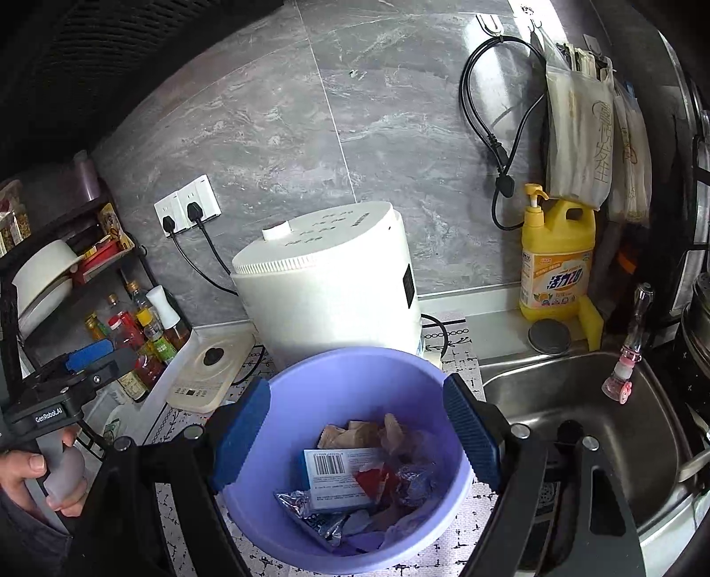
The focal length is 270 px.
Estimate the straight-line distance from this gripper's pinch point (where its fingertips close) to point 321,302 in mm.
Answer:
138

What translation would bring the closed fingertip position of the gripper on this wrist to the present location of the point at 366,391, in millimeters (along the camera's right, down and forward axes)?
(11, 51, 137)

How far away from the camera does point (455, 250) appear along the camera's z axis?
1.485 ft

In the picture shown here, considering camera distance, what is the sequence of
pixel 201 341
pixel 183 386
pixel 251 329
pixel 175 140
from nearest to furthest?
pixel 175 140 < pixel 183 386 < pixel 251 329 < pixel 201 341

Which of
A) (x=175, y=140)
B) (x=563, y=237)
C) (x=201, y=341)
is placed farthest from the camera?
(x=201, y=341)

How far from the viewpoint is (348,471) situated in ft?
0.751

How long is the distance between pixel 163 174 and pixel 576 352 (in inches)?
33.85

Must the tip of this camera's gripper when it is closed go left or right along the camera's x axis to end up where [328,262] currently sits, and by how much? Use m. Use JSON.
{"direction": "left", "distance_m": 0.024}

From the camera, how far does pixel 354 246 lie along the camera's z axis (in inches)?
9.49

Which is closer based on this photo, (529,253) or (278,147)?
(529,253)

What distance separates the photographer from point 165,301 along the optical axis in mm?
549

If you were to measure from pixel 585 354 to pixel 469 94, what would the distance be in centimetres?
45.4

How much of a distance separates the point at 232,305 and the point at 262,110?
427mm

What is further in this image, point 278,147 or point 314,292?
point 278,147

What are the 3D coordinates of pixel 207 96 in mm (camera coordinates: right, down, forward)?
(-272, -383, 337)

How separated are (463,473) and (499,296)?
41.7 centimetres

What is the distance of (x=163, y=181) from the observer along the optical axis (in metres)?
0.436

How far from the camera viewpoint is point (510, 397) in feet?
1.293

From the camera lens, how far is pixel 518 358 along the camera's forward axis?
1.238 ft

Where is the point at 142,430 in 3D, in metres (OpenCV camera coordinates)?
(-0.463, 0.274, 0.411)

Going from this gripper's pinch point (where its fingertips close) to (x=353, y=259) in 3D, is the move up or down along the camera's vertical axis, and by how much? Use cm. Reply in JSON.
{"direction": "up", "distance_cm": 7.6}

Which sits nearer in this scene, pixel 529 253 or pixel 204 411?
pixel 529 253

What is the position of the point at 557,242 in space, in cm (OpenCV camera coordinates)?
(31.3, -9.6, 32.9)

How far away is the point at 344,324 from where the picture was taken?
269 millimetres

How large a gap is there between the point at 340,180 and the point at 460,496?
1.439ft

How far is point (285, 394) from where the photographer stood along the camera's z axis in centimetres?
24.8

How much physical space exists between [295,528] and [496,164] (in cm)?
54.1
